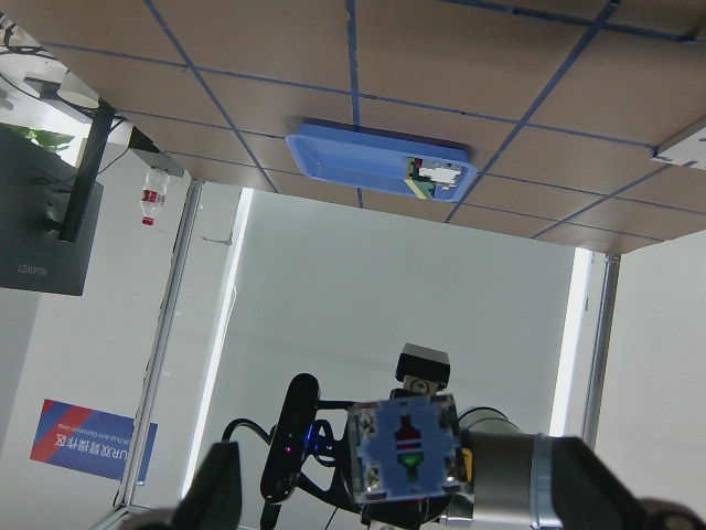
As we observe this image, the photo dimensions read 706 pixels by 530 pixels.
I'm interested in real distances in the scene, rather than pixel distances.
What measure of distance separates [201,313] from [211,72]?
195.8 cm

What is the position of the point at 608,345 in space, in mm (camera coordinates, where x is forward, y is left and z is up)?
(1338, -660, -209)

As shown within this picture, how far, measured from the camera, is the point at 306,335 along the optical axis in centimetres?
250.6

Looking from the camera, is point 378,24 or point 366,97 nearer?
point 378,24

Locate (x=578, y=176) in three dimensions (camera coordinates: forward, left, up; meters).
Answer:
(0.886, -0.385, 0.153)

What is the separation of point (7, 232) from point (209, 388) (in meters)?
1.59

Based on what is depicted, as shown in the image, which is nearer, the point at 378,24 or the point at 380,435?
the point at 380,435

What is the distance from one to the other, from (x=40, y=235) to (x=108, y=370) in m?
1.58

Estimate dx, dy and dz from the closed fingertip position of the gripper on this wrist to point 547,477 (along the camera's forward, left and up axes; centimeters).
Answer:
(26.3, -14.7, -11.8)

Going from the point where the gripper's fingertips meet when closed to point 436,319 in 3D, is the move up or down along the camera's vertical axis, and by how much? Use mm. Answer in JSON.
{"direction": "down", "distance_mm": 204}

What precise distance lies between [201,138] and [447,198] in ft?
1.71

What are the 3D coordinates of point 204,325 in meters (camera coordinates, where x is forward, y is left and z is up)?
(2.542, 0.746, -0.298)

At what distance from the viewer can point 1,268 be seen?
1058 millimetres

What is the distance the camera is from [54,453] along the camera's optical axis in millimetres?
2507

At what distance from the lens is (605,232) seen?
121.3 centimetres

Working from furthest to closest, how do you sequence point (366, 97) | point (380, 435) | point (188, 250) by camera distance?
point (188, 250) → point (366, 97) → point (380, 435)

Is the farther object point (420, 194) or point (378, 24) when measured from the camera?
point (420, 194)

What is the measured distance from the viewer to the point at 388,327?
8.131 ft

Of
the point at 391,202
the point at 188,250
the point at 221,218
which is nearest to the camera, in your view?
the point at 391,202

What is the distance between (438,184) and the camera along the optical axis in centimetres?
96.7

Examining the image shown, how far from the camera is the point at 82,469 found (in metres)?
2.49

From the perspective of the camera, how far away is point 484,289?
2.46 metres

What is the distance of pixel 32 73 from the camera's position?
1.08m

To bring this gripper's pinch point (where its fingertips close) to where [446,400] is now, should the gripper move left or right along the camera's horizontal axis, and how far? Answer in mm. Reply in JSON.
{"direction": "right", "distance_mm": 24}

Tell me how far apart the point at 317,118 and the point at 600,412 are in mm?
1032

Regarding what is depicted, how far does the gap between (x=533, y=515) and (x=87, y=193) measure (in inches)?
44.86

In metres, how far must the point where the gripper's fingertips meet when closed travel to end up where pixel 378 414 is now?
0.04
